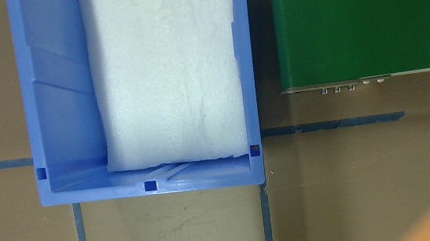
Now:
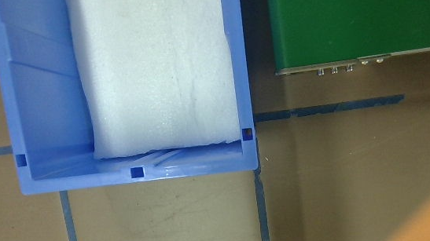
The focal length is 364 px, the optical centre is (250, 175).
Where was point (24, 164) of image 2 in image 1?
[44, 177]
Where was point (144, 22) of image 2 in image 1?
[157, 43]
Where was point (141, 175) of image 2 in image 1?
[155, 188]
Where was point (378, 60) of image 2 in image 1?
[379, 80]
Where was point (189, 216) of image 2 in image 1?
[197, 227]
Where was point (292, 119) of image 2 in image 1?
[297, 135]
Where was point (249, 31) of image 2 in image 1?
[256, 51]
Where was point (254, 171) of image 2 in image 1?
[260, 185]
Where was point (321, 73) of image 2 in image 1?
[325, 92]
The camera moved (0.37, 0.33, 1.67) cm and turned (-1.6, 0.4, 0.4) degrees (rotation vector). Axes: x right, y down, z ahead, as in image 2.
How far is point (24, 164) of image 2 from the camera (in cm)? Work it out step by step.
Same point in image 1: (44, 177)
Lens distortion: small
With the camera's turn undone = (44, 177) rotated by (1.6, -0.4, -0.4) degrees = (41, 168)
Shift in x = 41 − 24 = 17 px
Pixels from centre = 41 − 250 = -209 px
Depth = (focal length × move right − pixels from centre × move ahead) ÷ shift = (364 × 0.37 − (-209) × 1.67) ÷ 17 = (134.68 − (-349.03)) ÷ 17 = 483.71 ÷ 17 = 28.5 cm
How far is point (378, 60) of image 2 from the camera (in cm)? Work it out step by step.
Same point in image 1: (379, 80)
Lens distortion: small
With the camera's turn undone = (379, 80) rotated by (1.6, -0.4, -0.4) degrees = (376, 68)
Shift in y = 68 − 60 = 8 px, too small to triangulate
Depth ≈ 36.1 cm
